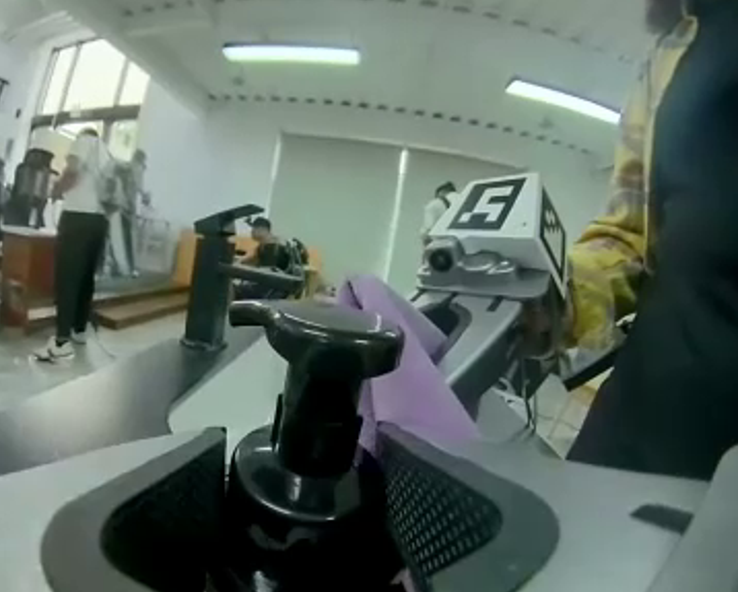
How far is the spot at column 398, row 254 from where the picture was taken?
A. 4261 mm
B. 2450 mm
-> A
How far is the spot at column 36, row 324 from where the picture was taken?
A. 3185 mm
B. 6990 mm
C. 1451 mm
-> C
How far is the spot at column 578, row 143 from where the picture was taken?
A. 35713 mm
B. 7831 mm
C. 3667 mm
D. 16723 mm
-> C
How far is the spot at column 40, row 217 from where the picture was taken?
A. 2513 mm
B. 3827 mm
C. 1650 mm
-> C
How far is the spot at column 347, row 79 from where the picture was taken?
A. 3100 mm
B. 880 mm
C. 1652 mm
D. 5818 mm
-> A
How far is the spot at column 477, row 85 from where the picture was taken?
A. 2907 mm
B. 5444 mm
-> A
